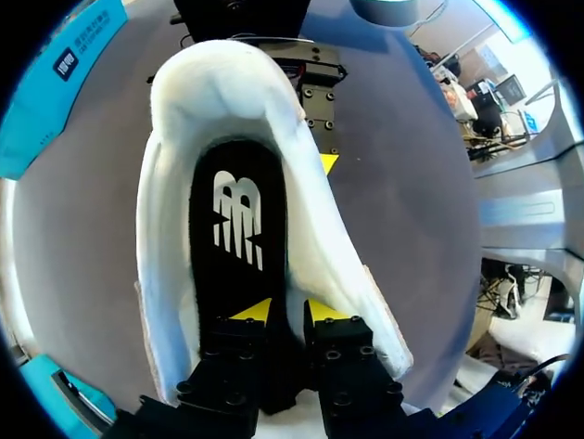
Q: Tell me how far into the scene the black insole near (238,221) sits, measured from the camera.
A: around 0.113m
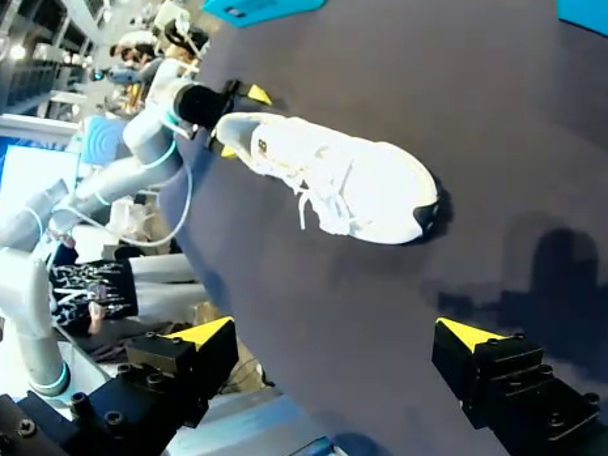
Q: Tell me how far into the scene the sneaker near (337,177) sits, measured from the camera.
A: around 0.247m
